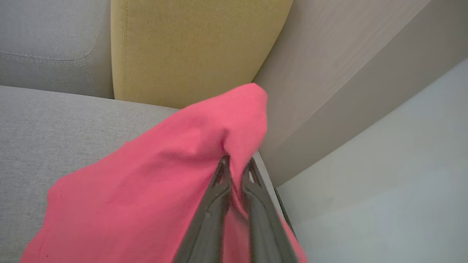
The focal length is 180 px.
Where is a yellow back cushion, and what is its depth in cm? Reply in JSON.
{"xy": [183, 48], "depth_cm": 31.9}
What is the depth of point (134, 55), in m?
0.324
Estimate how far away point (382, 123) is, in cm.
35.4
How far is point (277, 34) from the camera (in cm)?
34.8
